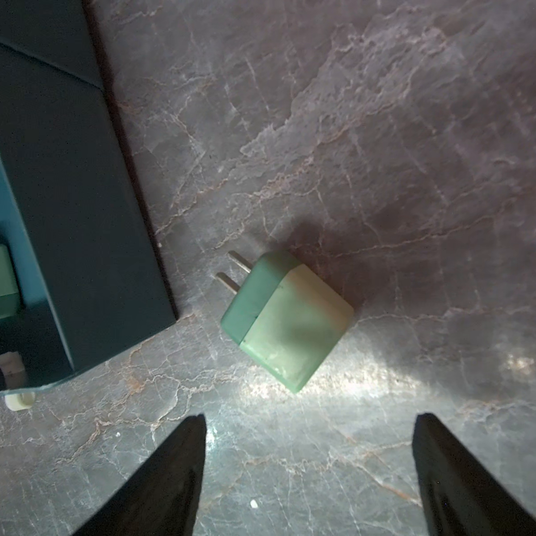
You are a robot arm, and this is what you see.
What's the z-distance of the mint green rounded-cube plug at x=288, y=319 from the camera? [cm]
Looks like 12.2 centimeters.
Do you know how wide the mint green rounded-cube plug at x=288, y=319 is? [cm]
I'd put it at 4.4 centimeters.
